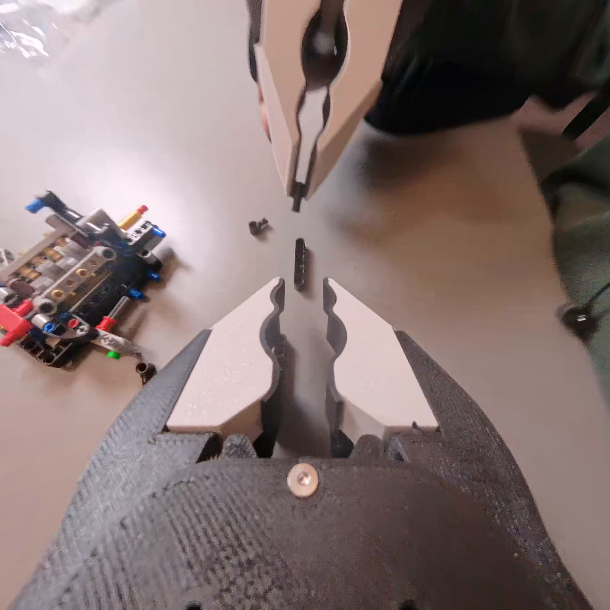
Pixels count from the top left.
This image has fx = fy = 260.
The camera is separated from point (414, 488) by 4.9 centimetres.
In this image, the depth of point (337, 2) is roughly 13.4 centimetres.
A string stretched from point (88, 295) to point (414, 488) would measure 19.1 centimetres.
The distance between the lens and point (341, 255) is 19.3 centimetres.
